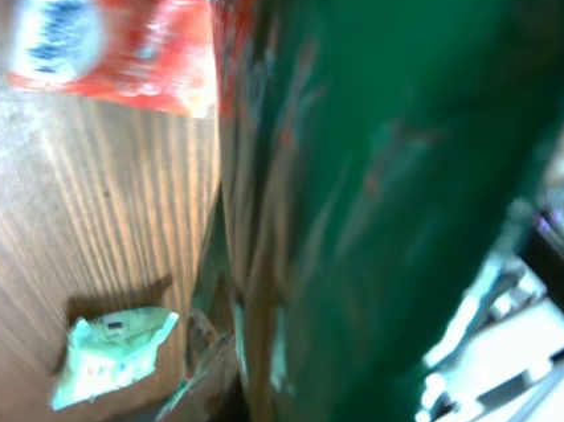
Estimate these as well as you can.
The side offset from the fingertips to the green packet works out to 13 cm left.
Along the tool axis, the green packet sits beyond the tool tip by 16 cm.
